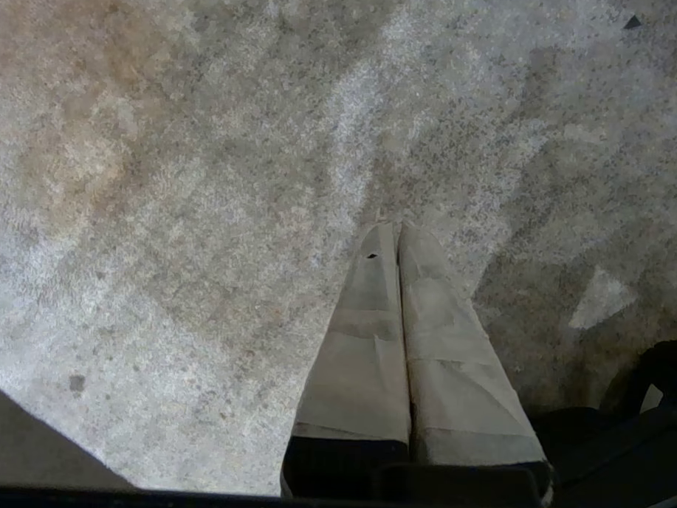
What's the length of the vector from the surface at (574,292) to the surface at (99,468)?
56.6 cm or so.

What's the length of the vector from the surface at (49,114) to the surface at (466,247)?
42.2 cm or so.

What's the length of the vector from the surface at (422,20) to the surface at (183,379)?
43.3 cm or so.

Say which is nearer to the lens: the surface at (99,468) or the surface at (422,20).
Looks like the surface at (422,20).

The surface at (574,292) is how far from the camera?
Looks like 47.9 cm.

